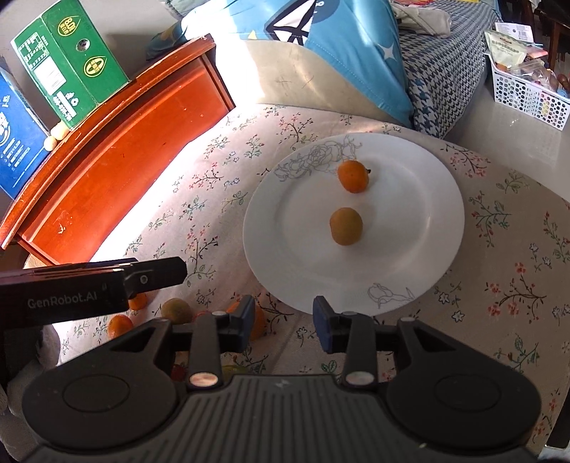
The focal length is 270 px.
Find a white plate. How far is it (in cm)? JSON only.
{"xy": [410, 206], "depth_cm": 21.5}
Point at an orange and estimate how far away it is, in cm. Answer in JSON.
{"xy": [353, 174], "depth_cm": 23.3}
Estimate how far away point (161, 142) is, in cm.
40.0
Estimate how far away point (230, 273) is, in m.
0.255
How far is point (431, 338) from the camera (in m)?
0.071
